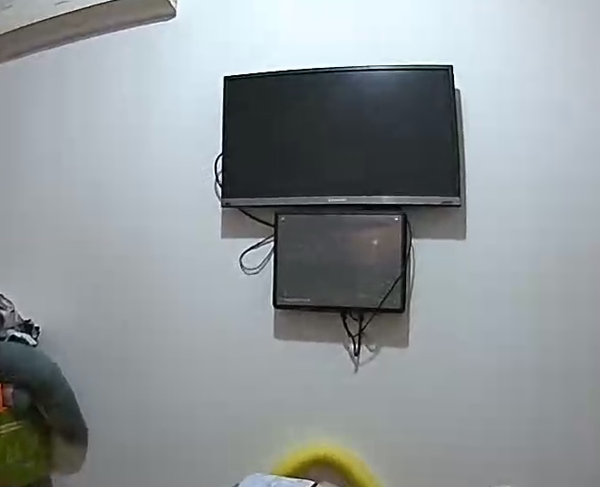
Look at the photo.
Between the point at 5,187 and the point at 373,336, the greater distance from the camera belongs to the point at 5,187.
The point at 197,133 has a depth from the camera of 1.9 metres.
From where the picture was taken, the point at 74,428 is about 1.8 metres away.
